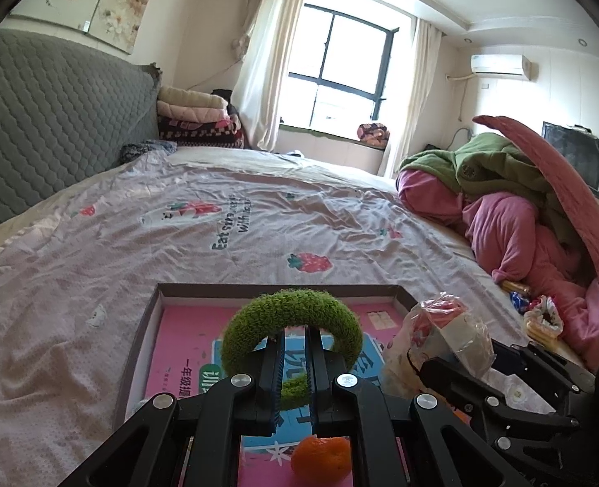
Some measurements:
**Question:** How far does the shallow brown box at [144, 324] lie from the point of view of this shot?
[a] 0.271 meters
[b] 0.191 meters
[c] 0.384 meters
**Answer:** [b]

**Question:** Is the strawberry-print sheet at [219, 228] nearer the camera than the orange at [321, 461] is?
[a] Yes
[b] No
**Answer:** [b]

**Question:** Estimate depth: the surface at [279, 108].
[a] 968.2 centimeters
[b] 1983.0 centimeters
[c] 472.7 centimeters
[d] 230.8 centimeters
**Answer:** [d]

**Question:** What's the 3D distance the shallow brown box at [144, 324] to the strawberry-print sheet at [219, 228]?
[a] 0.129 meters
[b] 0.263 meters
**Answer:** [b]

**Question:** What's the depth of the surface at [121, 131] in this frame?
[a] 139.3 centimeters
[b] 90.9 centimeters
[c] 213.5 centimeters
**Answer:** [b]

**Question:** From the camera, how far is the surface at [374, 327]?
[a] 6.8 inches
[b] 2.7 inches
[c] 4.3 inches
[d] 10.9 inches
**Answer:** [d]

